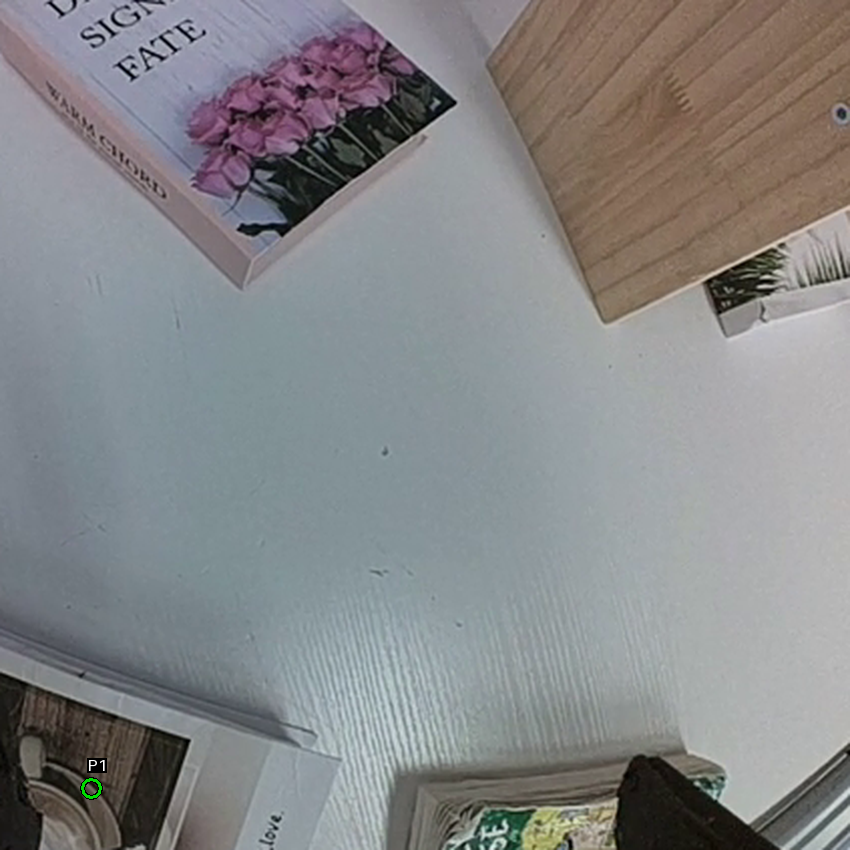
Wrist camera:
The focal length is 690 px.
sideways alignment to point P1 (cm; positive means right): -10
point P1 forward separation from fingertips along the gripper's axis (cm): 11
